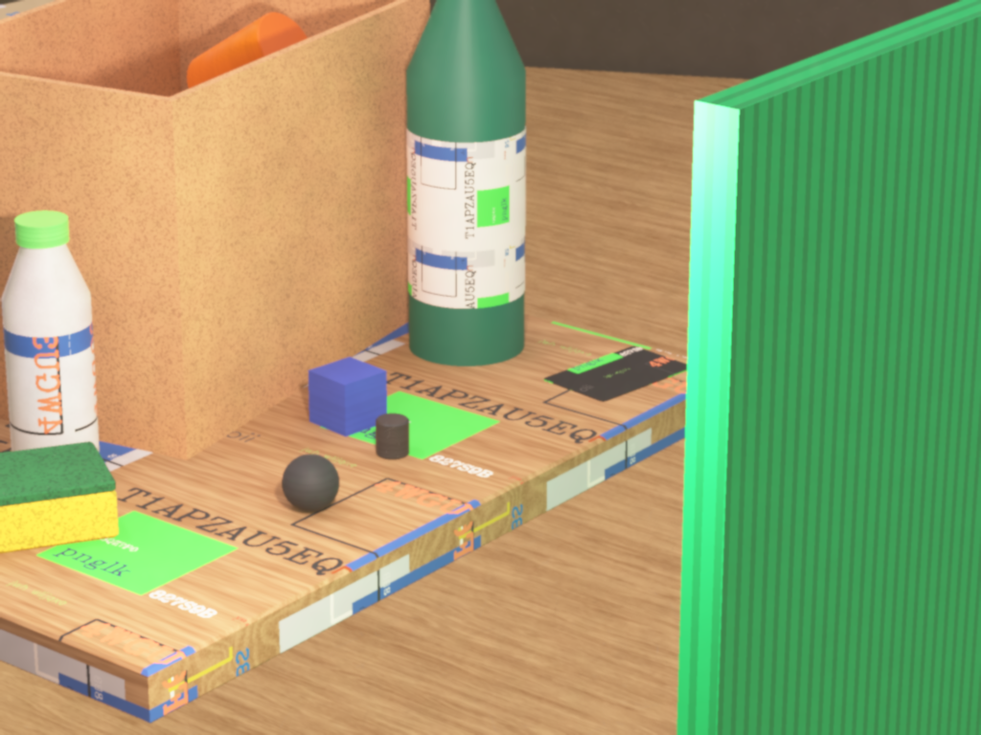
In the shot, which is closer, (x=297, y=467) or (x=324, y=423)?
(x=297, y=467)

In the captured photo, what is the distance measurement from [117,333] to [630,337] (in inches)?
88.21

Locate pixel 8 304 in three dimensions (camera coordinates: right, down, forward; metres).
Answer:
(-0.274, -0.036, 1.557)

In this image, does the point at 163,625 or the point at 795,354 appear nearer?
the point at 795,354

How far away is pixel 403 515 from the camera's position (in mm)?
1549

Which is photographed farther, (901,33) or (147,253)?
(147,253)

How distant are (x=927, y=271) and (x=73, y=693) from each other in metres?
1.803

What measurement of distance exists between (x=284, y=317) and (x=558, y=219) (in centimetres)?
263.2

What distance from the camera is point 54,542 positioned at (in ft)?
4.945

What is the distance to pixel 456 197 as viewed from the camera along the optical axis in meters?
1.725

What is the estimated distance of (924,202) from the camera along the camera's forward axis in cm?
117.2

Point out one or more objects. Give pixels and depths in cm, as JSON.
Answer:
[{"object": "block", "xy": [347, 395], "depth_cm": 164.8}, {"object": "cylinder", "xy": [392, 436], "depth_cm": 161.7}]

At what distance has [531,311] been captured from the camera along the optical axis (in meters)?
3.916

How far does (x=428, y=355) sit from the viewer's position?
1.773 metres

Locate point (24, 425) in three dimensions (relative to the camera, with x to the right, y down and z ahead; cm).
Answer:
(-26.8, 3.3, 157.8)

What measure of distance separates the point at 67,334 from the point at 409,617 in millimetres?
1481

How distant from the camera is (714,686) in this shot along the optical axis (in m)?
1.126

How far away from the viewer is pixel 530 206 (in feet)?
14.348
